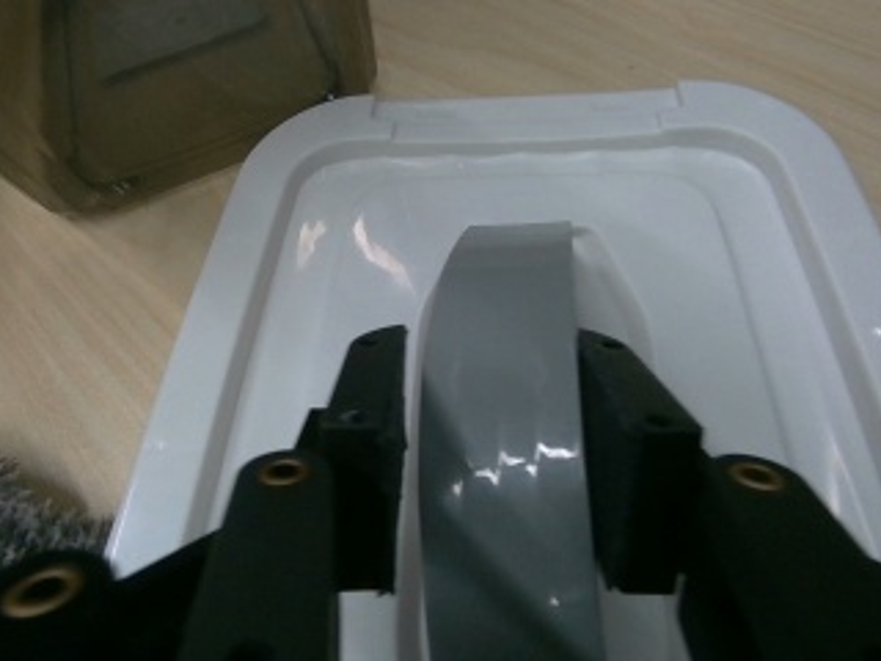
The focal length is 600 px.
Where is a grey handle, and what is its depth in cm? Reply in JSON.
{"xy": [502, 414], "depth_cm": 8.3}
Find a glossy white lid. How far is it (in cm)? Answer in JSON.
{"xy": [808, 342], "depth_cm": 14.2}
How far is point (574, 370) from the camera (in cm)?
8.5
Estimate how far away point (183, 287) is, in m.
0.181
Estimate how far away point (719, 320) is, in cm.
14.8
